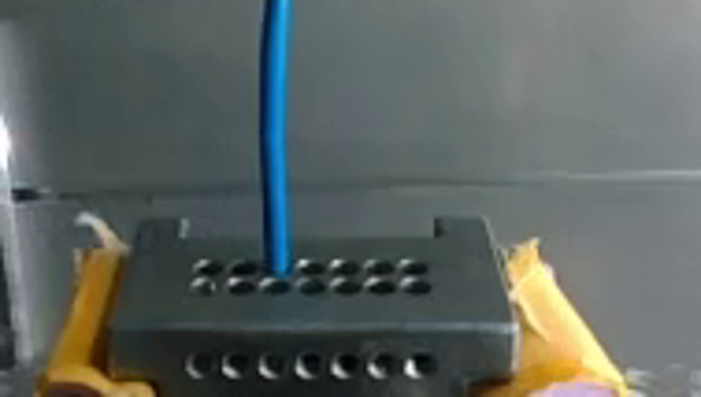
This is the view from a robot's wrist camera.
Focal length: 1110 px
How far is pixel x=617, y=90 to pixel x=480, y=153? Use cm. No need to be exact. 4 cm or so.
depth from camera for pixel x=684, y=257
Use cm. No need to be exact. Looks like 30 cm.
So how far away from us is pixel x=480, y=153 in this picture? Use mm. Maybe 295 mm.
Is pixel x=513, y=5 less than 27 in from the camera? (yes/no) Yes.
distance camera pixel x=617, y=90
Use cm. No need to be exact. Looks like 29 cm.
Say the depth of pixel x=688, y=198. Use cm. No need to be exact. Its depth is about 29 cm.
